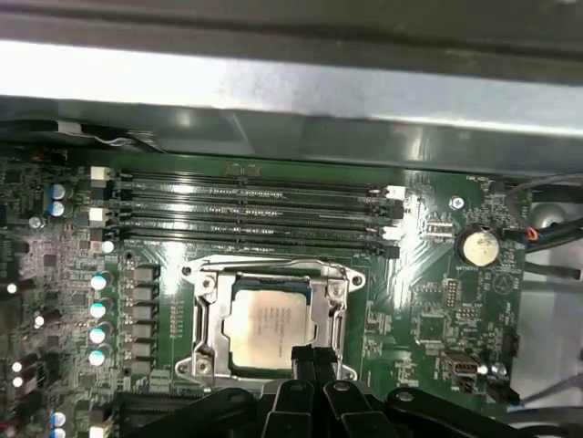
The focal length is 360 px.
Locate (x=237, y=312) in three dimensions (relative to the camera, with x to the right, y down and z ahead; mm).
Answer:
(-30, 49, 198)

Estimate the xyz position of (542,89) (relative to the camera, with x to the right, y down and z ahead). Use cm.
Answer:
(3.5, -1.9, 5.0)

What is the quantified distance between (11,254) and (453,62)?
0.776ft

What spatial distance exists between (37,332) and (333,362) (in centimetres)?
17.1

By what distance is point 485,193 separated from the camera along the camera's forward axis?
204 mm

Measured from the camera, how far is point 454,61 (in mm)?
49

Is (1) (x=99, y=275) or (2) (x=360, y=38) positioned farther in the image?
(1) (x=99, y=275)

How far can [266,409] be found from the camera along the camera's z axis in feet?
0.355

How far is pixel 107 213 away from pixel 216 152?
6.4cm

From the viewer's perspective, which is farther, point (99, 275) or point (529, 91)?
point (99, 275)

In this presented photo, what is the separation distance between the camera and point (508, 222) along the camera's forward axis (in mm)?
206

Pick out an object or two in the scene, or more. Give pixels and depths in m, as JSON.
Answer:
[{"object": "coin battery", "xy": [477, 245], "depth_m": 0.201}, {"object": "cpu", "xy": [269, 324], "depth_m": 0.198}]

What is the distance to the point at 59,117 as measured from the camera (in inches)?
5.54

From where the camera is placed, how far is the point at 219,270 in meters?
0.200

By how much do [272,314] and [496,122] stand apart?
165 mm

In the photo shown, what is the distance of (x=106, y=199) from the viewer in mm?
183

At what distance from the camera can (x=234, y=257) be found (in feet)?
0.659
